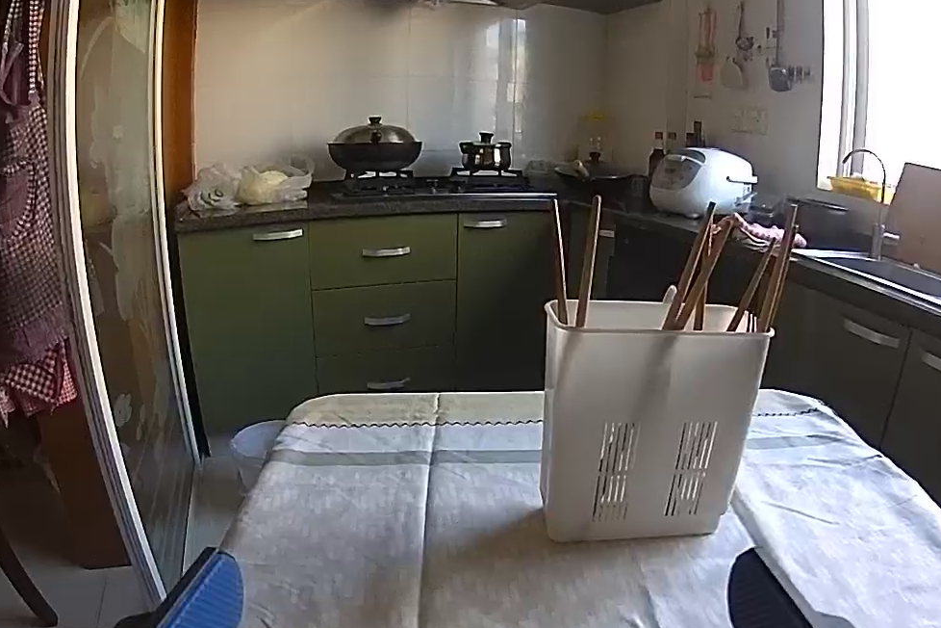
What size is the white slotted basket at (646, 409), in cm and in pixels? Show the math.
Actual span ≈ 16.4 cm
Opposite edges: (651, 536), (658, 304)
Apparent span = √((658 − 651)² + (536 − 304)²) = 232 px
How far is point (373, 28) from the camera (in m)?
1.957
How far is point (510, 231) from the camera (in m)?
1.897
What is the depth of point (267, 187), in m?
1.763
